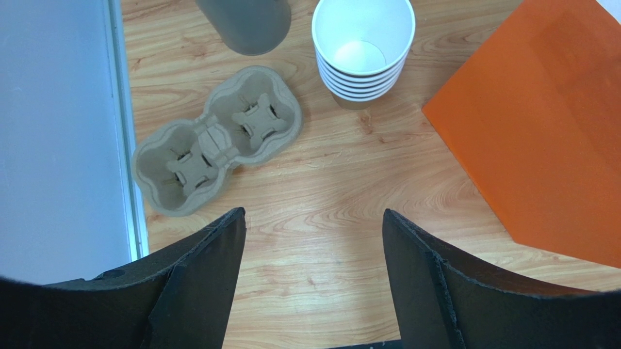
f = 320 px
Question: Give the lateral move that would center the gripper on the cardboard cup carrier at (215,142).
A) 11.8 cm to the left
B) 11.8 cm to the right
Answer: A) 11.8 cm to the left

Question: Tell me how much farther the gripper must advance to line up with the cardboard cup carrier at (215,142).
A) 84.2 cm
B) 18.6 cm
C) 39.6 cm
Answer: B) 18.6 cm

